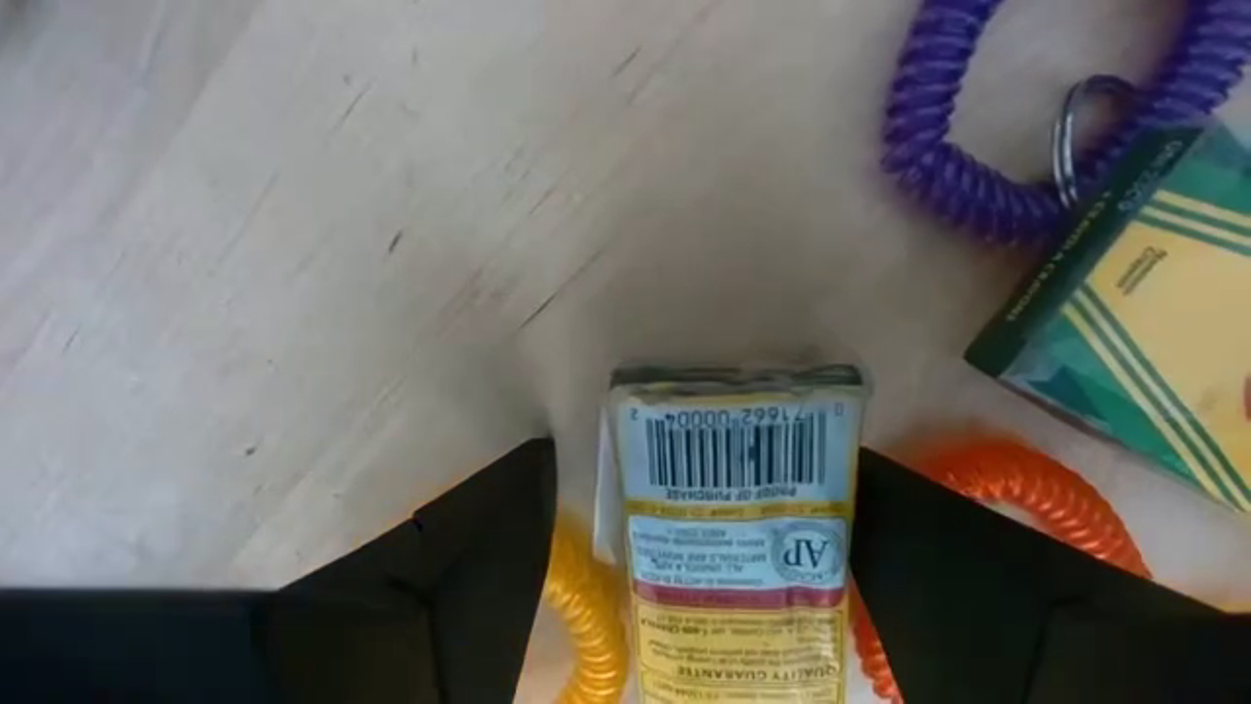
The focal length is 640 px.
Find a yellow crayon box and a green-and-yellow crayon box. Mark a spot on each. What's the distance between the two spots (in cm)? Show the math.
Yellow crayon box: at (733, 528), depth: about 8.7 cm
Green-and-yellow crayon box: at (1144, 294), depth: about 8.3 cm
Gap in the image plane: about 6.2 cm
Depth gap = 8.7 - 8.3 = 0.4 cm
Distance = sqrt(gap in the image plane^2 + depth gap^2) = sqrt(6.2^2 + 0.4^2) = 6.2 cm
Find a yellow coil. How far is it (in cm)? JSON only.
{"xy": [577, 626], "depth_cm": 10.5}
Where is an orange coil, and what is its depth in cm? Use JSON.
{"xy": [1036, 491], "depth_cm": 9.4}
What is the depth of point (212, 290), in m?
0.088
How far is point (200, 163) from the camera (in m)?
0.082
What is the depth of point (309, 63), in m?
0.078
